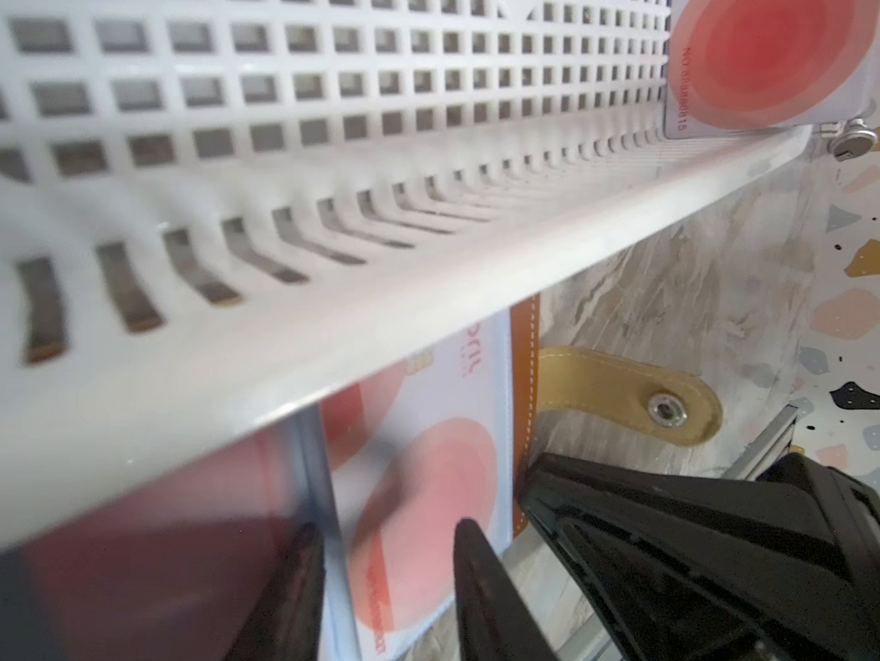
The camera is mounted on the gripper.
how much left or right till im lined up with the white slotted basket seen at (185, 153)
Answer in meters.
0.032 meters to the left
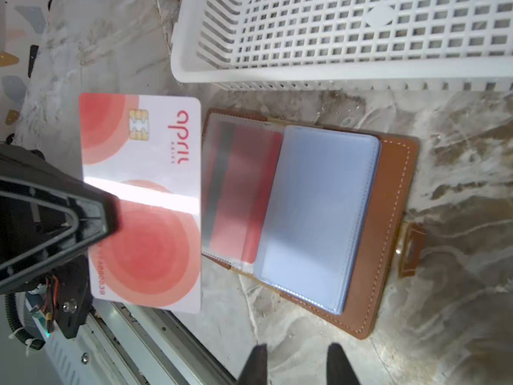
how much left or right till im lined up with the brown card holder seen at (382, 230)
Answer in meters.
0.048 meters to the right
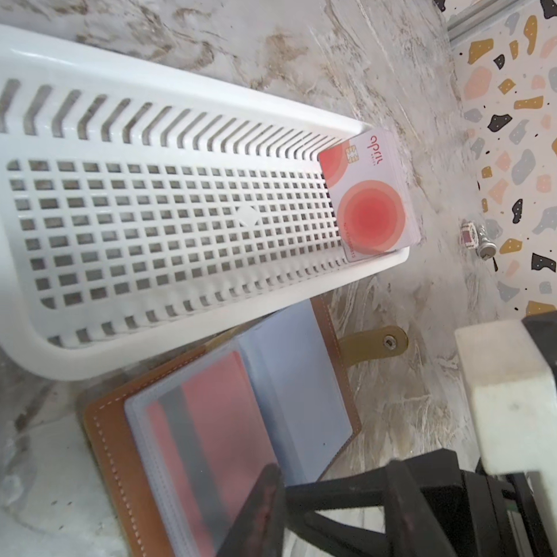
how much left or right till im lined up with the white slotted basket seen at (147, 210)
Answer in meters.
0.088 meters to the left
